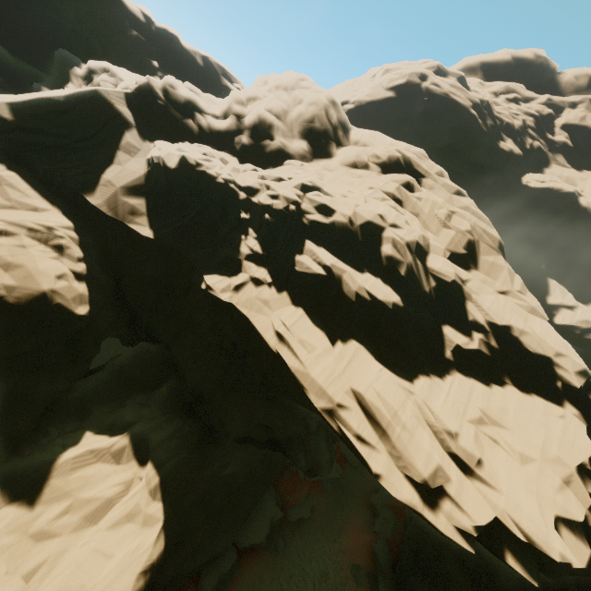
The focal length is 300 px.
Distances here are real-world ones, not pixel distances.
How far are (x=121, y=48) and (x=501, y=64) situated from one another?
278 feet

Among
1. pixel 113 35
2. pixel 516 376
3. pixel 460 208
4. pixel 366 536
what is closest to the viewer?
pixel 516 376

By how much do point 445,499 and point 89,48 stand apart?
50.0m

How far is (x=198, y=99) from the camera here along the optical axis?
22.8 m

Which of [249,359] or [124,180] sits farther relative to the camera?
[124,180]

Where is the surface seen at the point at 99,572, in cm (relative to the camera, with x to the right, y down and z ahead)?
(-714, 1010, 1076)

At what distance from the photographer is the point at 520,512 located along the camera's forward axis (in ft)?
32.4

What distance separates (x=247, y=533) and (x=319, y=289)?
1588cm

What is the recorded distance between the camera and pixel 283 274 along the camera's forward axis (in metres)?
15.9

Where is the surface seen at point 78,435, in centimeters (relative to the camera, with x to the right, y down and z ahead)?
(-949, 613, 1295)

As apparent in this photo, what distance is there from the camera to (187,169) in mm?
17141

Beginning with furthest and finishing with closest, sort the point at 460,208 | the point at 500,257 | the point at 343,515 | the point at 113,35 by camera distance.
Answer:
the point at 113,35, the point at 343,515, the point at 460,208, the point at 500,257

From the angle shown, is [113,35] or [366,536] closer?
[366,536]

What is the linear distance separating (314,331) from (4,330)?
12991 mm

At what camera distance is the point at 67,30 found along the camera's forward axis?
3102cm

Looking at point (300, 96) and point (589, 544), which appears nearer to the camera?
point (589, 544)

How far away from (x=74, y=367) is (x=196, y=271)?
7.70m

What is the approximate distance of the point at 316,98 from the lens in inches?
928

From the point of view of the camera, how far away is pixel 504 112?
60.3 metres

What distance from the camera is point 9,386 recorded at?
11984 mm

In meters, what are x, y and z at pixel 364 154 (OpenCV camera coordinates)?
(4.90, -10.03, 21.05)

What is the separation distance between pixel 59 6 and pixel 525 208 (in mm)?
69545

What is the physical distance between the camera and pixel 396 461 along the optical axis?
10.7m
